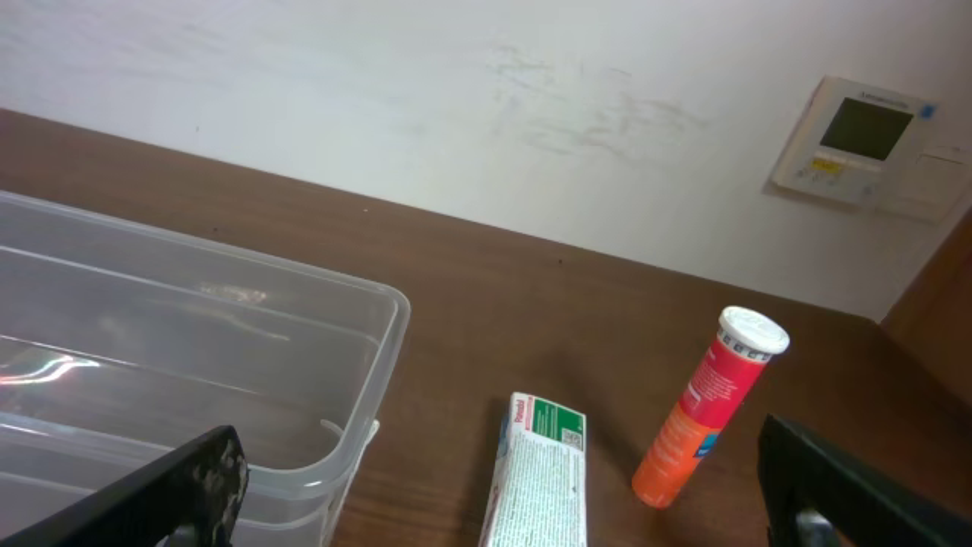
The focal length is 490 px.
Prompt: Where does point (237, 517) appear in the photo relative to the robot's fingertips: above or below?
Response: In the photo, point (237, 517) is below the robot's fingertips.

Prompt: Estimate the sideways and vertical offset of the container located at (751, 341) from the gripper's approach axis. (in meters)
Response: In the tool frame, pointing the fingers straight at the container located at (751, 341) calls for a shift of 0.132 m right and 0.061 m down.

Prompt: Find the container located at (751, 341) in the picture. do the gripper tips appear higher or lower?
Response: In the picture, the gripper tips appear lower than the container located at (751, 341).

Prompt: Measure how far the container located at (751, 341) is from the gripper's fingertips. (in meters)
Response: Distance from the claw tips to the container located at (751, 341) is estimated at 0.199 m.

